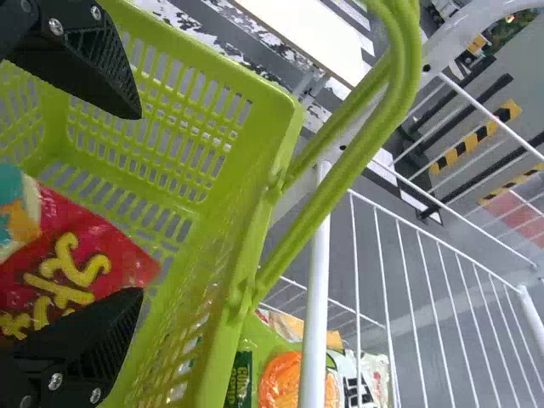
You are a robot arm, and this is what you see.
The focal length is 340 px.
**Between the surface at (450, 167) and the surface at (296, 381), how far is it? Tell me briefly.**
296.9 cm or so.

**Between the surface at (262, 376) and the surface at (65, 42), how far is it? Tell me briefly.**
29.4 cm or so.

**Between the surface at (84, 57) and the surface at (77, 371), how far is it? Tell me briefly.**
10.4 cm or so.

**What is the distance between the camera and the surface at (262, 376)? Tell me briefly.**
The camera is 30.3 cm from the surface at (262, 376).

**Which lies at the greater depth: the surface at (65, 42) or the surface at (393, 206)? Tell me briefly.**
The surface at (393, 206) is the more distant one.

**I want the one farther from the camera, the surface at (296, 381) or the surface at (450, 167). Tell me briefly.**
The surface at (450, 167), it's more distant.

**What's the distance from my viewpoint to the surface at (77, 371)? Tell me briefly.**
Approximately 10.4 cm.

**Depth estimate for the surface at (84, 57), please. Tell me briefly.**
Close to 11.4 cm.

